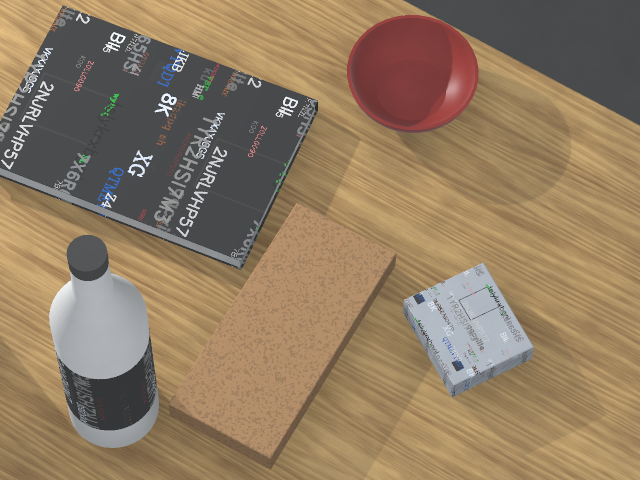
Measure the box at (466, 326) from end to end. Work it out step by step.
Actual size ≈ 9.2 cm
Edges: (441, 282), (494, 375)
Size in the image = √((494 − 441)² + (375 − 282)²) = 107 px
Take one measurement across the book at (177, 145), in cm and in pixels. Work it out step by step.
Actual size ≈ 25.2 cm
Edges: (20, 84), (281, 186)
Size in the image = √((281 − 20)² + (186 − 84)²) = 280 px
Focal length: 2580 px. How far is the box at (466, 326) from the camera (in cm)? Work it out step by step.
Depth = focal length × actual size ÷ size in the image = 2580 × 9.2 ÷ 107 = 221.8 cm
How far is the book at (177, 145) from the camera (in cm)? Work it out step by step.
Depth = focal length × actual size ÷ size in the image = 2580 × 25.2 ÷ 280 = 232.2 cm
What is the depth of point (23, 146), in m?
2.26
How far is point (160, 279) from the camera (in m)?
2.22
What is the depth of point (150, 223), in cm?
222.4
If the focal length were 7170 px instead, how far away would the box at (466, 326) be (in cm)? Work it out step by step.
Depth = focal length × actual size ÷ size in the image = 7170 × 9.2 ÷ 107 = 616.5 cm
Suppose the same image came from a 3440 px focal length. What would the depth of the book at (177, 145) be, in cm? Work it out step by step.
Depth = focal length × actual size ÷ size in the image = 3440 × 25.2 ÷ 280 = 309.6 cm
